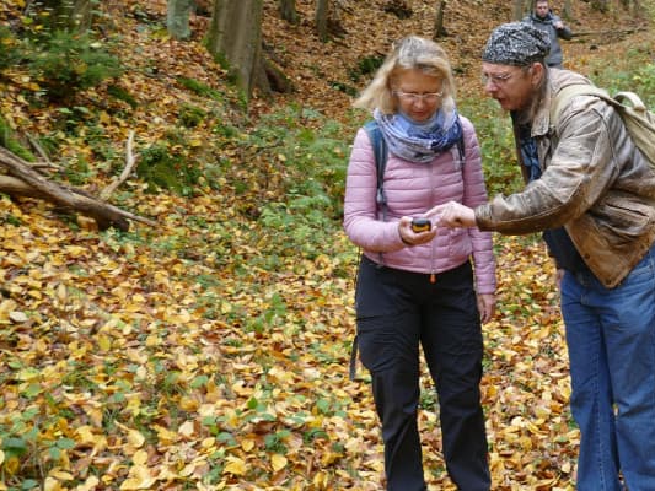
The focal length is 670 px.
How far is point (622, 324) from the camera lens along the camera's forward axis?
2.86m

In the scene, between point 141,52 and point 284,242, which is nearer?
point 284,242

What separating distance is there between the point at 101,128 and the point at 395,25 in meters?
16.4

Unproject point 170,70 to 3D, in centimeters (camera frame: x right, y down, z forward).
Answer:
(-263, -293, 1127)

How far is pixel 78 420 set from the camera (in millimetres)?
4109

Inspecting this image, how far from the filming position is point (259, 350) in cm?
548

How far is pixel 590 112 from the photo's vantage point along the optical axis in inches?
102

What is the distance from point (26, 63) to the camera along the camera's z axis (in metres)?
8.57

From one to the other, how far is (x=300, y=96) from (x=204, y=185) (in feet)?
22.9

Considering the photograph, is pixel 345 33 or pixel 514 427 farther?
pixel 345 33

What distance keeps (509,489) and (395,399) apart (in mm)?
1194

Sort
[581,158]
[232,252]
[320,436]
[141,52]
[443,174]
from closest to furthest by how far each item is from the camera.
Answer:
1. [581,158]
2. [443,174]
3. [320,436]
4. [232,252]
5. [141,52]

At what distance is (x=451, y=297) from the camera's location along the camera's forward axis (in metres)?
3.29

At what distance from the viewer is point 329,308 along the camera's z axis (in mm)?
6829

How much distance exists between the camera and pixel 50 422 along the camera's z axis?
12.9 feet

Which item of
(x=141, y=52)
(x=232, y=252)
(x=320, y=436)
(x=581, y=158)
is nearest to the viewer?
(x=581, y=158)

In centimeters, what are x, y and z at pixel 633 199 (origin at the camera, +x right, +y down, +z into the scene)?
(125, -19, 271)

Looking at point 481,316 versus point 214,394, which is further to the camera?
point 214,394

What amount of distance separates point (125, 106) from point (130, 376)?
5.69m

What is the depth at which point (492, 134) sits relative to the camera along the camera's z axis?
11.5 meters

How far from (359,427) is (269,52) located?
13.5 meters

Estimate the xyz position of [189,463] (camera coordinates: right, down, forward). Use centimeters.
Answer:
(-79, 125, 386)

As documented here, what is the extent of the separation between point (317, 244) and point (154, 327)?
327 centimetres
